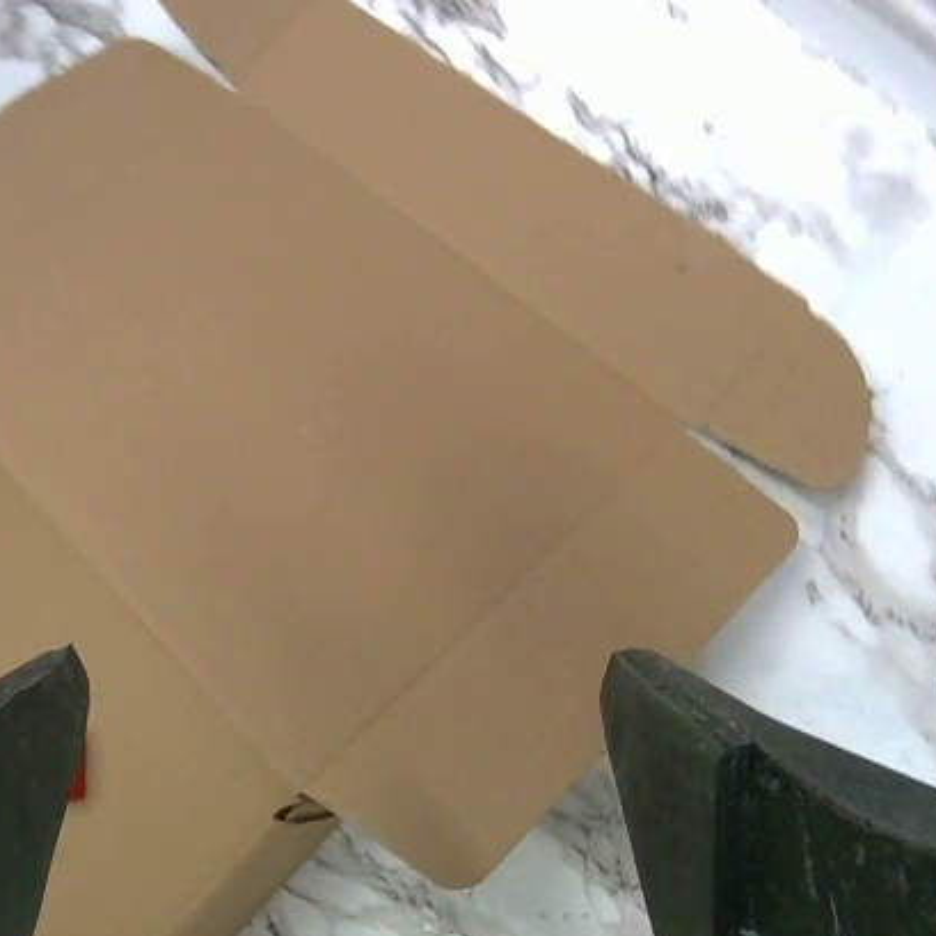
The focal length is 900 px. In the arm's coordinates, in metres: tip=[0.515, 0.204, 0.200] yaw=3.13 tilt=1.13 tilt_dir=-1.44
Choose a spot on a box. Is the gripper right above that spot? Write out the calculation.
Box: at (321, 371)
Where the gripper would land: (480, 705)
Gap right in the image: about -0.058 m
Gap up in the image: about 0.123 m
Image right, in the arm's axes = (cos(yaw), sin(yaw)) = (cos(3.13), sin(3.13)) = (-1.000, 0.012)
Image up, in the arm's axes = (-sin(yaw), cos(yaw)) = (-0.012, -1.000)
Move = gap right * image right + gap up * image up = -0.058 * (-1.000, 0.012) + 0.123 * (-0.012, -1.000) = (0.057, -0.124) m
Target = tip + move = (0.515, 0.204) + (0.057, -0.124) = (0.572, 0.080) m
Distance to move = sqrt(0.057^2 + (-0.124)^2) = 0.136 m
Lined up (within 0.02 m)? 0.136 >= 0.02, so no
